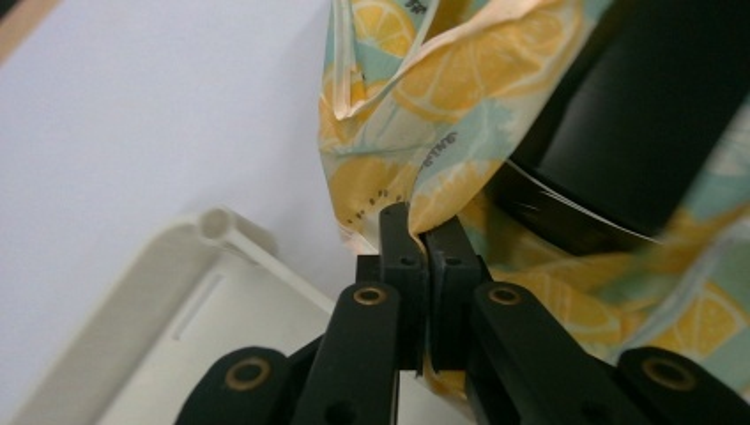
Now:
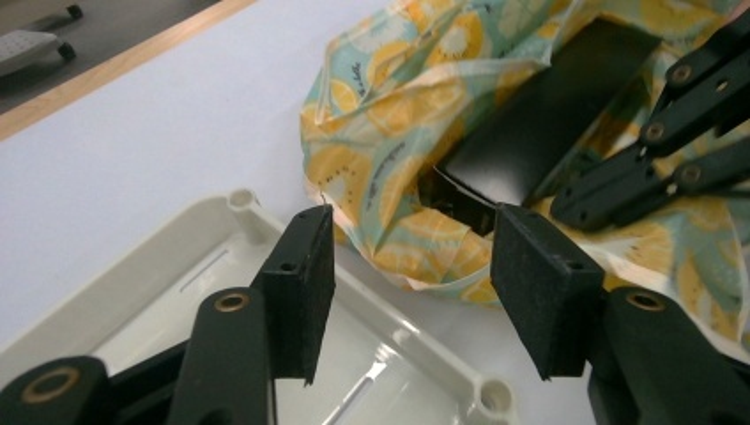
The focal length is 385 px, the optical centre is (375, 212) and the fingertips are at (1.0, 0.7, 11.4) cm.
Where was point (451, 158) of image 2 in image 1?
[546, 149]
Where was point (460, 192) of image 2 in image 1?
[553, 197]
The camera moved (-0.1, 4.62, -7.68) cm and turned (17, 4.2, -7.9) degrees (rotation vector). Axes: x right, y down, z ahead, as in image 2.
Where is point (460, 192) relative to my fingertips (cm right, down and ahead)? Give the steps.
In image 1: (553, 197)
Lens distortion: small
Corrected for the turn = (553, 197) rotated by (-17, -4.2, 7.9) degrees = (519, 335)
Parallax in y = 335 − 192 = 143 px
Pixels from centre = 335 − 212 = 123 px
Depth = (focal length × move down − pixels from centre × move ahead) ÷ parallax = (385 × 4.62 − 123 × (-7.68)) ÷ 143 = (1778.7 − (-944.64)) ÷ 143 = 2723.34 ÷ 143 = 19.0 cm
Right of the camera = (x − centre x) × depth ÷ focal length = (460 − 375) × 19.0 ÷ 385 = 4.2 cm
Down from the camera = (y − centre y) × depth ÷ focal length = (192 − 212) × 19.0 ÷ 385 = -1.0 cm
From the fingertips = (right, down, depth) − fingertips = (4.2, -1.0, 19.0) − (1.0, 0.7, 11.4) = (3.2, -1.7, 7.6) cm
Between the fingers? no
